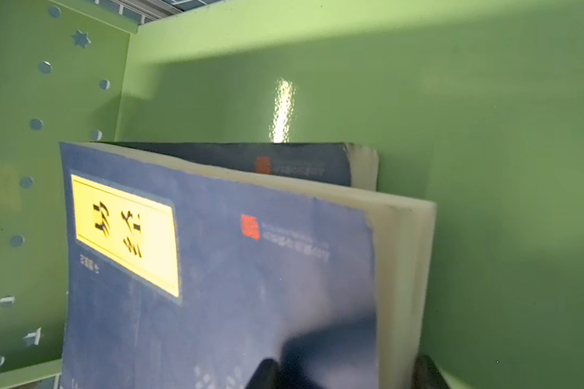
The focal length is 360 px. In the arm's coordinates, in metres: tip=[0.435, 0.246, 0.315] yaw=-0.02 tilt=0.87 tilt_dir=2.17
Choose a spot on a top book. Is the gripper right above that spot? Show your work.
Top book: pixel (216, 277)
Where the gripper would land: (335, 377)
Gap right in the picture ≈ -0.032 m
Gap up in the picture ≈ 0.022 m
Picture right, in the arm's axes = (cos(yaw), sin(yaw)) = (cos(-0.02), sin(-0.02)) = (1.000, -0.020)
Picture up, in the arm's axes = (-sin(yaw), cos(yaw)) = (0.020, 1.000)
Move = gap right × picture right + gap up × picture up = -0.032 × (1.000, -0.020) + 0.022 × (0.020, 1.000) = (-0.032, 0.023) m
Goal = tip + move = (0.435, 0.246) + (-0.032, 0.023) = (0.403, 0.269) m
Length of the move = √((-0.032)² + 0.023²) = 0.039 m
Lined up (within 0.02 m)? 0.039 ≥ 0.02, so no
